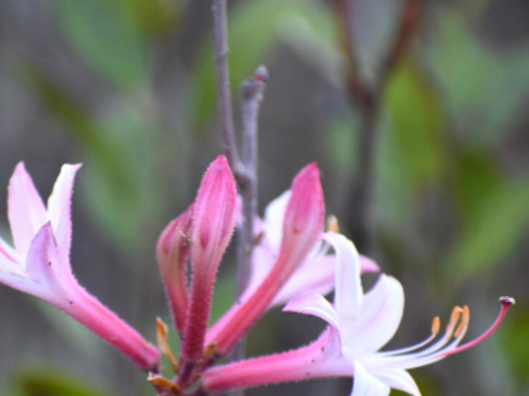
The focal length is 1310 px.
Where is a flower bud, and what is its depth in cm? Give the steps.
Location: (208, 249)
Endpoints: (191, 359), (221, 156)
Size in the image = √((221 - 191)² + (359 - 156)²) = 205 px
True size ≈ 2.9 cm
Distance = focal length × true size / size in the image = 1310 × 2.9 / 205 = 18.5 cm
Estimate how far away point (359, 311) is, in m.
0.185
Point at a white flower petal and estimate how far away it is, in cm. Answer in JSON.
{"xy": [12, 281], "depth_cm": 19.0}
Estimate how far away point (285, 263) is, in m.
0.192
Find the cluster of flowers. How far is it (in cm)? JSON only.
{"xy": [195, 256], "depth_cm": 18.6}
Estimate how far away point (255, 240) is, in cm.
20.7
